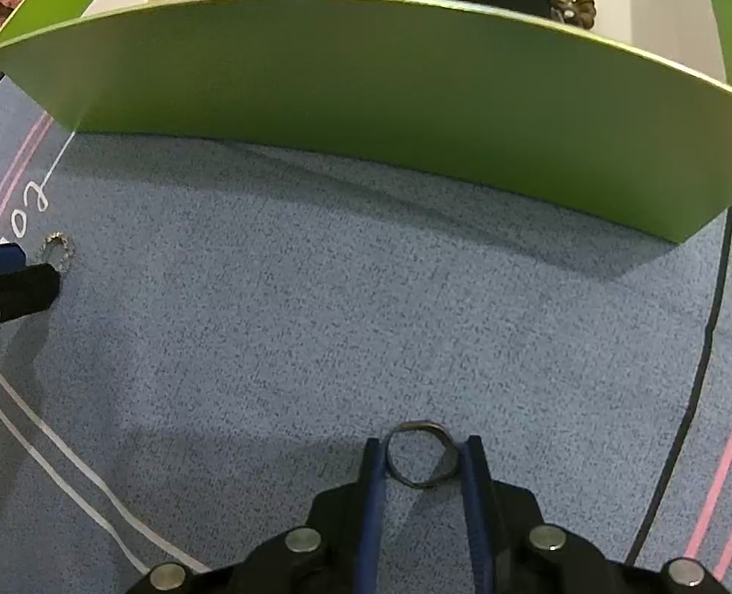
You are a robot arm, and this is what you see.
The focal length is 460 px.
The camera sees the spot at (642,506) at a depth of 0.106 m.
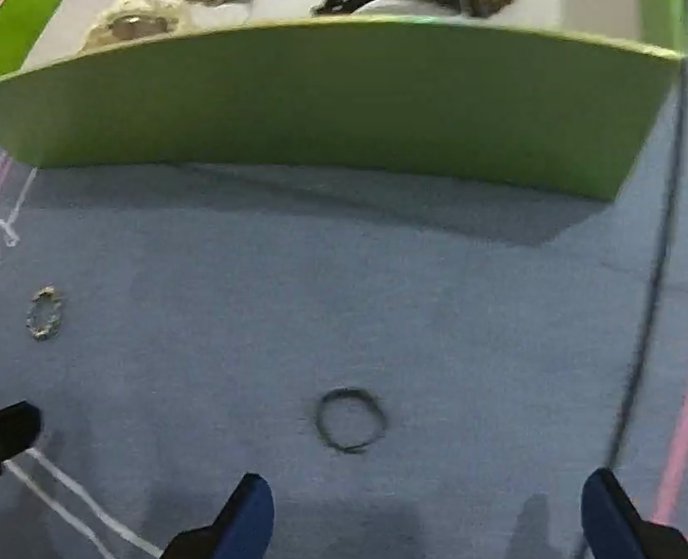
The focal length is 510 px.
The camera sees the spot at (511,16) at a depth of 0.180 m.
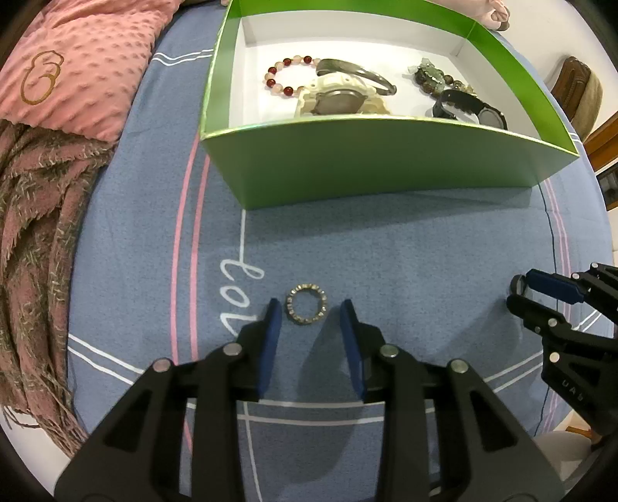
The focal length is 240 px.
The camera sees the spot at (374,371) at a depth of 0.069 m.
